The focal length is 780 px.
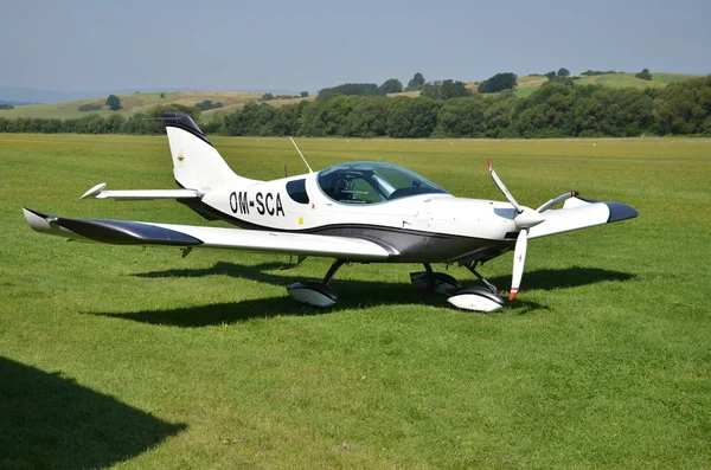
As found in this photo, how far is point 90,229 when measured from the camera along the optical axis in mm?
8078

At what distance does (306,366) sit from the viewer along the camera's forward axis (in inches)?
304

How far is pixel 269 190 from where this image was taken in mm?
11711

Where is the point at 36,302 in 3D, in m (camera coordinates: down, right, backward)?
(0.85, -4.03, -9.88)

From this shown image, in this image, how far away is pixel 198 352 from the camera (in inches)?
318

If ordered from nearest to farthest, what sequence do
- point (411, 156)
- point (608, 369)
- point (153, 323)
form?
point (608, 369) < point (153, 323) < point (411, 156)

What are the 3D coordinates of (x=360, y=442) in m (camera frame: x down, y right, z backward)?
(1.57, 0.04, -5.91)

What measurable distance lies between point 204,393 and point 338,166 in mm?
4850

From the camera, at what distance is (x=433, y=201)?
33.3ft

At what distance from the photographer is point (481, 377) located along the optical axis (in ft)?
24.6

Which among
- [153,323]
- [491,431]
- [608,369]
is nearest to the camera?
[491,431]

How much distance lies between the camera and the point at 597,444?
19.5 ft

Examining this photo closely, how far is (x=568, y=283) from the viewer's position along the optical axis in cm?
1231

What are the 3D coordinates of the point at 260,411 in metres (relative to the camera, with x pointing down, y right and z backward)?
(1.45, -0.79, -6.44)

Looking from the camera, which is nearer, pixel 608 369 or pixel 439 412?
pixel 439 412

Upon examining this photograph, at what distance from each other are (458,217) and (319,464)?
4927mm

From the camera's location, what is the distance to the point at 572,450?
5.83 metres

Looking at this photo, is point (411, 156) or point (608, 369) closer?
point (608, 369)

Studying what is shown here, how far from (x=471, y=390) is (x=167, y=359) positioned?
3.01m

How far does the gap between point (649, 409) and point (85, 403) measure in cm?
476

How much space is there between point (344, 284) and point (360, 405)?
214 inches

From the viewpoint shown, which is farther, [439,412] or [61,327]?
[61,327]

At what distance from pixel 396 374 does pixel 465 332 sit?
1.80m
